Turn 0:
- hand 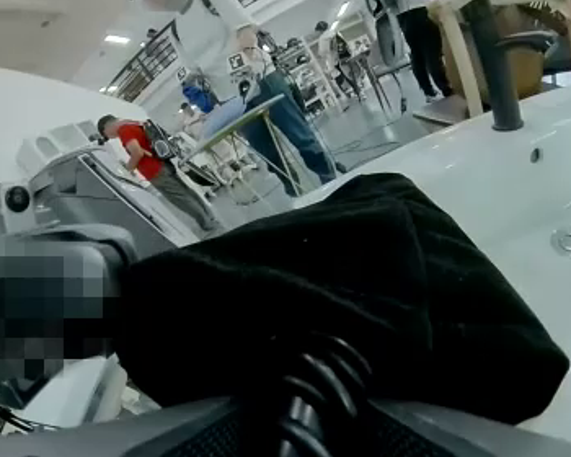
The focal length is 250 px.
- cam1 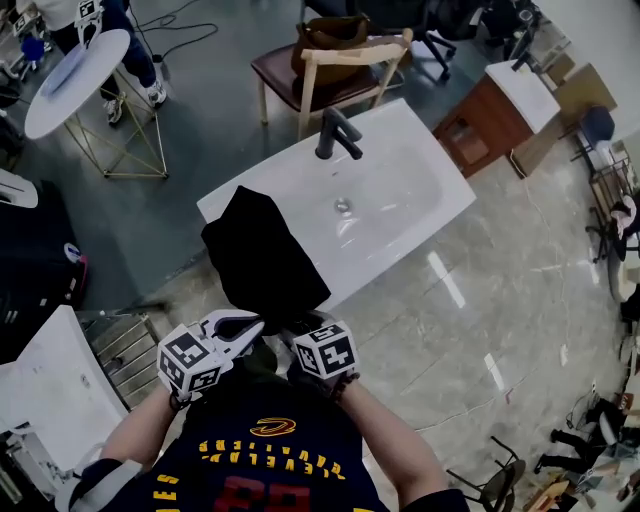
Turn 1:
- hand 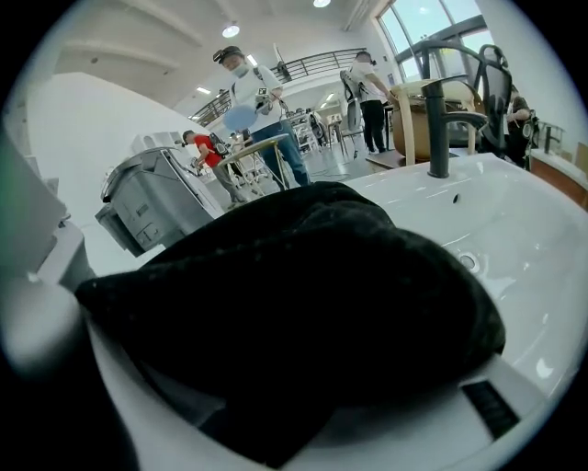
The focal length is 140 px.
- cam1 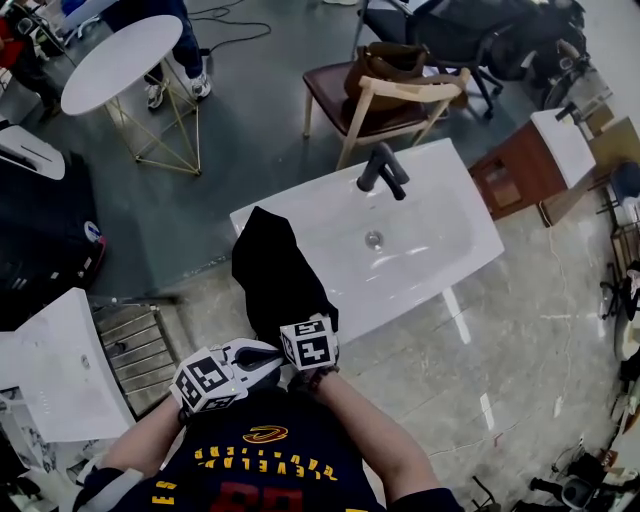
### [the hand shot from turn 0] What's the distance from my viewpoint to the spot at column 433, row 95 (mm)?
1969

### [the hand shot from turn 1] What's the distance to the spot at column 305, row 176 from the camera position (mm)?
1291

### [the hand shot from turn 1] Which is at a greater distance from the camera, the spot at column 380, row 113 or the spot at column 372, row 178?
spot at column 380, row 113

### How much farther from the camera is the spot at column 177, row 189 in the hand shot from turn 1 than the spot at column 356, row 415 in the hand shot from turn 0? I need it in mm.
727

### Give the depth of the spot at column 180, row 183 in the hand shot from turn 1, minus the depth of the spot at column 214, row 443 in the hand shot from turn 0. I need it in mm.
771

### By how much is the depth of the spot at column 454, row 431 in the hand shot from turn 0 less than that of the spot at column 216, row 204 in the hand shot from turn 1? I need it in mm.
1170

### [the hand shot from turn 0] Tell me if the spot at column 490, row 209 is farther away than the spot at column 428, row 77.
no

